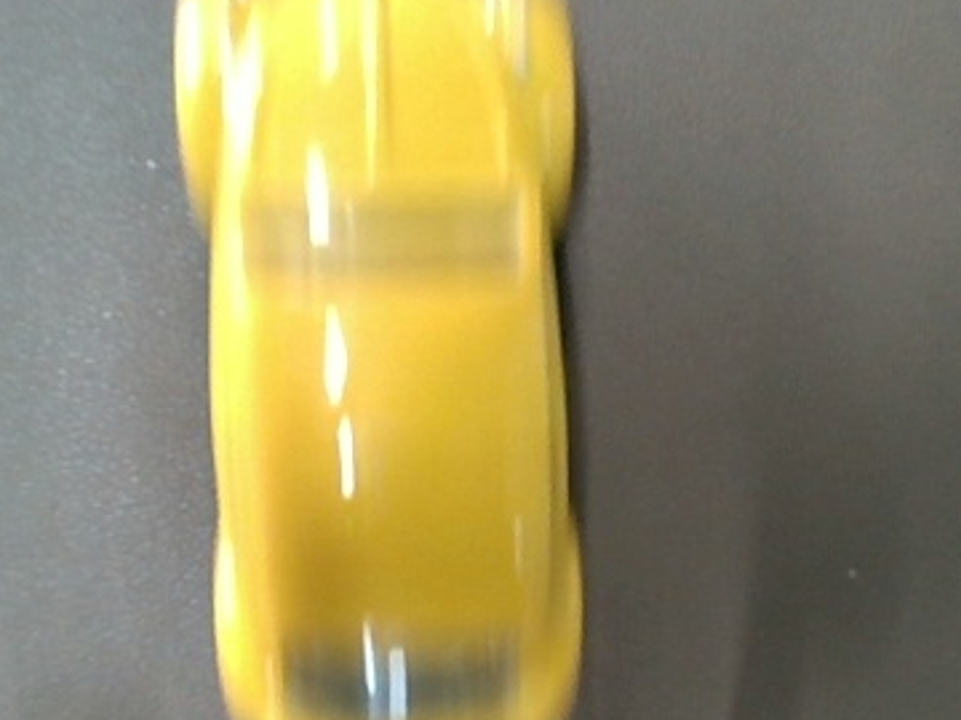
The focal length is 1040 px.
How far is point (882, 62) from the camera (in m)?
0.143
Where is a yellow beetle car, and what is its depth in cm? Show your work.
Position in the image: (375, 70)
Endpoints: (211, 391), (562, 371)
Size in pixels = sqrt((562 - 211)**2 + (391 - 371)**2) = 352 px
Real size ~ 4.0 cm
Depth = focal length * real size / size in pixels = 1040 * 4.0 / 352 = 11.8 cm
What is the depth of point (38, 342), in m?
0.136
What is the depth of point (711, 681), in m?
0.150
